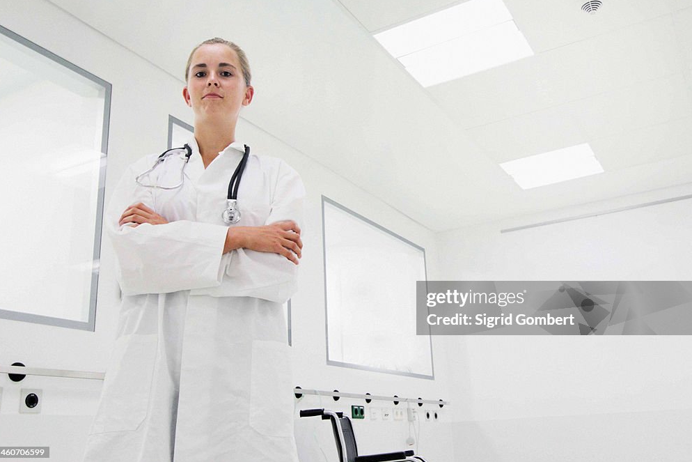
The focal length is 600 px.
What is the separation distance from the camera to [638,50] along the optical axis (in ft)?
11.7

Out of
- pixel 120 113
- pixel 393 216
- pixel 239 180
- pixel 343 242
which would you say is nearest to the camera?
pixel 239 180

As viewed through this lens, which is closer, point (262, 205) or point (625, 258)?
point (262, 205)

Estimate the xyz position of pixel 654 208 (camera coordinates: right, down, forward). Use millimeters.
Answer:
(2924, -212, 5719)

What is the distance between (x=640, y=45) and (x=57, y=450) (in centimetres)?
366

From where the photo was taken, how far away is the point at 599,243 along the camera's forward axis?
5.88m

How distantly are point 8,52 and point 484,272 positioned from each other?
16.0 ft

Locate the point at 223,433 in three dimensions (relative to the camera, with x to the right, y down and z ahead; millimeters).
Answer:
(-223, 370, 1104)

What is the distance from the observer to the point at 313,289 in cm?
431

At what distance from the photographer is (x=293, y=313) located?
4.05 metres

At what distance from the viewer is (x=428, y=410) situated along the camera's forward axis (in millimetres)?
5626

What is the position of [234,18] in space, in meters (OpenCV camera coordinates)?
(-0.57, -1.08, 3.08)

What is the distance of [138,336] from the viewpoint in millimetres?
1138

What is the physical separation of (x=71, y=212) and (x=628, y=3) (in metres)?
3.00

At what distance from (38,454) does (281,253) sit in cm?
173

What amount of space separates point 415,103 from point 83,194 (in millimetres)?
2181

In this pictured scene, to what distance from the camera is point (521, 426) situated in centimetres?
575

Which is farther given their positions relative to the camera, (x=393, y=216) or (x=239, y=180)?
(x=393, y=216)

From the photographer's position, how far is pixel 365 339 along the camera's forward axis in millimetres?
4937

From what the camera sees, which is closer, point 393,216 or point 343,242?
point 343,242

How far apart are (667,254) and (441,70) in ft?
10.7

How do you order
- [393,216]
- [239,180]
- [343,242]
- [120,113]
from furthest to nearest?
1. [393,216]
2. [343,242]
3. [120,113]
4. [239,180]

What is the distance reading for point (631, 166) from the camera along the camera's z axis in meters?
5.24
